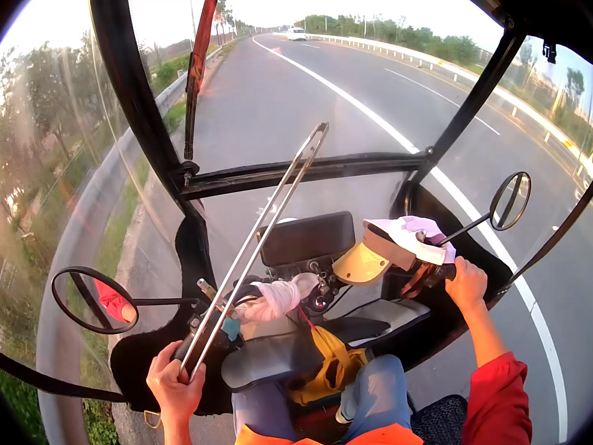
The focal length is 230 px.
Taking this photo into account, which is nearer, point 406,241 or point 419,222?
point 406,241

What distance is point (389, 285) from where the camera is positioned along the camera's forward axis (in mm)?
919

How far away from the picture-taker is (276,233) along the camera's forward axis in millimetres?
507

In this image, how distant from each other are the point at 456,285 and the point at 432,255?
98 mm

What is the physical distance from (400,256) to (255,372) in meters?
0.393

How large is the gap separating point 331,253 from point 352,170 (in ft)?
0.675

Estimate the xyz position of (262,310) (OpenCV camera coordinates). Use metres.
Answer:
(-0.068, 0.175, 0.424)

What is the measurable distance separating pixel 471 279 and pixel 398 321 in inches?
7.93

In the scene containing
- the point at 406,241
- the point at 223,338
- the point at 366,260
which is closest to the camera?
the point at 223,338

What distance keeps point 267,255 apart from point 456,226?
0.553m

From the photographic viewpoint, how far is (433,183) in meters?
2.188

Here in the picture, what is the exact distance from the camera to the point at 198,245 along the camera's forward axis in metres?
0.571

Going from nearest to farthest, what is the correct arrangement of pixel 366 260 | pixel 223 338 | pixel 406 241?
1. pixel 223 338
2. pixel 406 241
3. pixel 366 260

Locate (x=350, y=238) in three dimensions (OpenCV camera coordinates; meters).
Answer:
(0.129, 0.039, 0.535)

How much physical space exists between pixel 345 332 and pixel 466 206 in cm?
242.5

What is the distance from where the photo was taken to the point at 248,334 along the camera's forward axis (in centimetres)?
100.7

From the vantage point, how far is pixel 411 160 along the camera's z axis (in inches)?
21.45

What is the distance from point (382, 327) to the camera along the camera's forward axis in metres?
0.464

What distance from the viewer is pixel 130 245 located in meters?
1.623

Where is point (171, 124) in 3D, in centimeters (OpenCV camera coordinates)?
(-190.7, -147.0, 284.2)

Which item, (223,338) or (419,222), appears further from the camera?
(419,222)

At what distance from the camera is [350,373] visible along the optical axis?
24.76 inches
